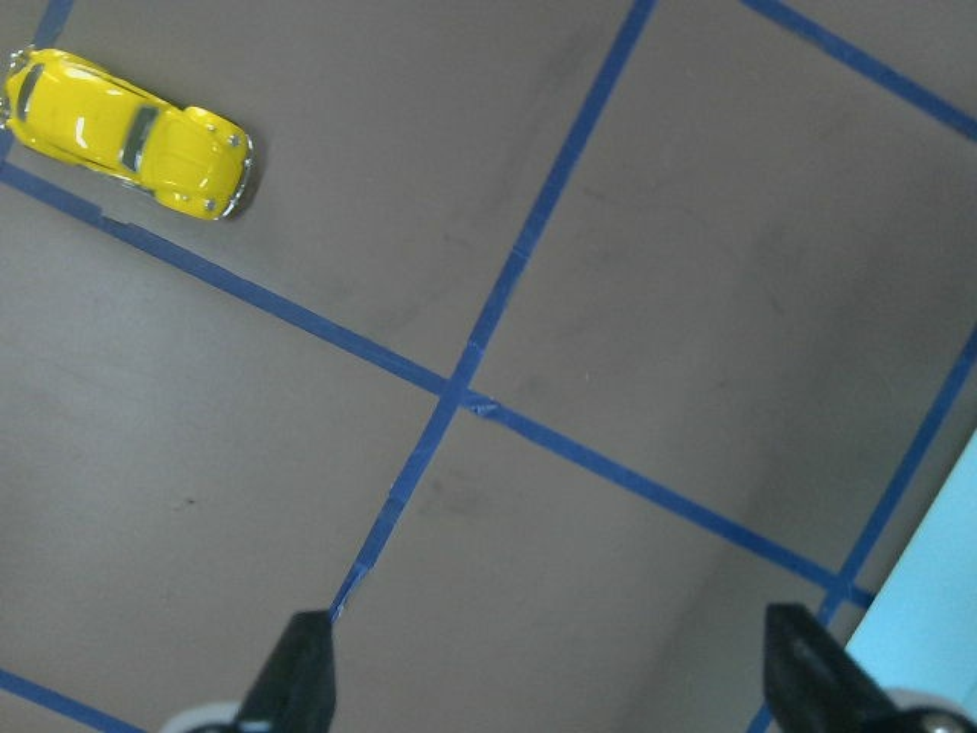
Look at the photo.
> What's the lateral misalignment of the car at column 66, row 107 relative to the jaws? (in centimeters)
The lateral offset of the car from the gripper fingertips is 19.6 cm left.
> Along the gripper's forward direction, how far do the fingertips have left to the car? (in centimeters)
The approach depth from the fingertips to the car is about 16.2 cm.
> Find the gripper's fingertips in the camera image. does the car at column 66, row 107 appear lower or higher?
In the camera image, the car at column 66, row 107 appears higher than the gripper's fingertips.
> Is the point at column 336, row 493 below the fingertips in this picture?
No.
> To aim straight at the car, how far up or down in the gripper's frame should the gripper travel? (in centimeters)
Looking through the wrist camera, the vertical separation between the gripper's forward line and the car is 15.3 cm up.
